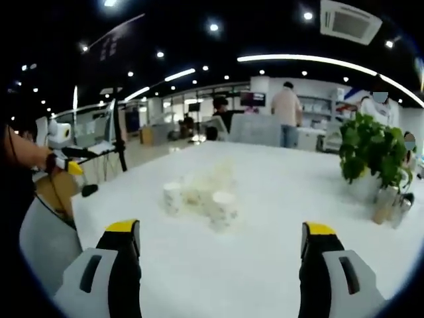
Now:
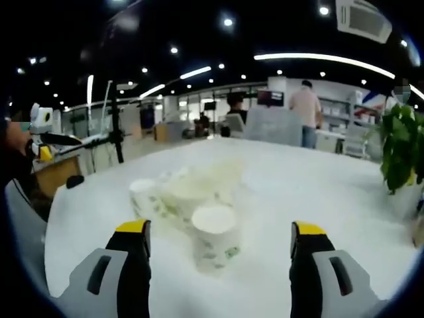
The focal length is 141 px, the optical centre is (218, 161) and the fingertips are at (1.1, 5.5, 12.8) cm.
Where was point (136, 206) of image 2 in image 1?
[170, 201]
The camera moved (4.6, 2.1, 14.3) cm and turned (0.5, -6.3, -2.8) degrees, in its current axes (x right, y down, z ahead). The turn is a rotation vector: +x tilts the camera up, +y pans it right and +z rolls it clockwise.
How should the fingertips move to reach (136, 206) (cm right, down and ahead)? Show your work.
Same point in image 1: (170, 201)
Lens distortion: too large to triangulate
Depth ≈ 18.7 cm
Right of the camera ≈ -13.1 cm
Down from the camera ≈ 7.2 cm
Offset = (right, down, depth) - fingertips = (-13.1, 7.2, 18.7) - (1.1, 5.5, 12.8) = (-14.2, 1.7, 5.9) cm
Between the fingers? no
